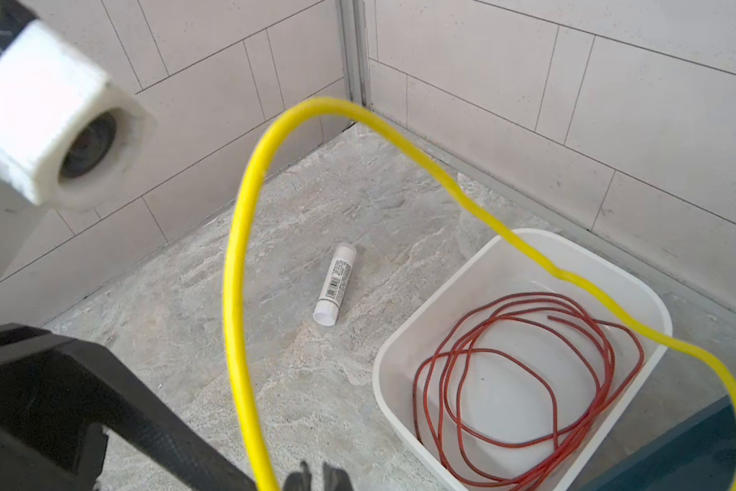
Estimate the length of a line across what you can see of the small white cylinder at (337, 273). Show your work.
Real size ≈ 9.6 cm
Edges: (322, 325), (347, 244)
Apparent size = √((347 - 322)² + (325 - 244)²) = 85 px
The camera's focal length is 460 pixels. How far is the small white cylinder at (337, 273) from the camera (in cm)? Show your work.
Depth = focal length × real size / apparent size = 460 × 9.6 / 85 = 52.0 cm
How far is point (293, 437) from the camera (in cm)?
43.1
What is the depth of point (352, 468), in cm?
40.5
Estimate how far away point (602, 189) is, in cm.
51.5
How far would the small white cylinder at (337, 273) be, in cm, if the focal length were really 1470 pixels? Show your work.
Depth = focal length × real size / apparent size = 1470 × 9.6 / 85 = 166.0 cm
